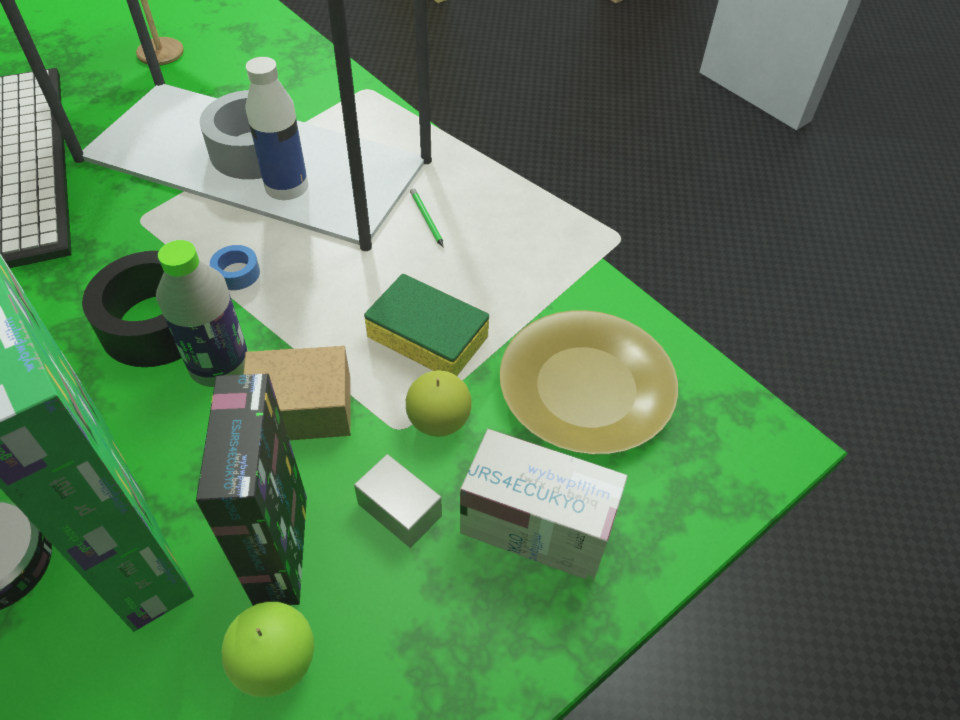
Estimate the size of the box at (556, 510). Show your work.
Real size ≈ 11.6 cm
Edges: (464, 480), (610, 528)
Apparent size = sqrt((610 - 464)^2 + (528 - 480)^2) = 154 px
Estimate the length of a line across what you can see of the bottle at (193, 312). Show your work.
Real size ≈ 5.7 cm
Edges: (167, 324), (230, 298)
Apparent size = sqrt((230 - 167)^2 + (324 - 298)^2) = 68 px
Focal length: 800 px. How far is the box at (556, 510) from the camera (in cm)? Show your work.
Distance from the camera = focal length * real size / apparent size = 800 * 11.6 / 154 = 60.3 cm
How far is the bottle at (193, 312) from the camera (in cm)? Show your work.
Distance from the camera = focal length * real size / apparent size = 800 * 5.7 / 68 = 67.1 cm
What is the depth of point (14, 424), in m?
0.412
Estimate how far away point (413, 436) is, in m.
0.732
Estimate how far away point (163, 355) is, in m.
0.765
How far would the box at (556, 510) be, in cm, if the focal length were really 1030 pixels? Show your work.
Distance from the camera = focal length * real size / apparent size = 1030 * 11.6 / 154 = 77.6 cm
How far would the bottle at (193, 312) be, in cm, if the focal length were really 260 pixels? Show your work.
Distance from the camera = focal length * real size / apparent size = 260 * 5.7 / 68 = 21.8 cm
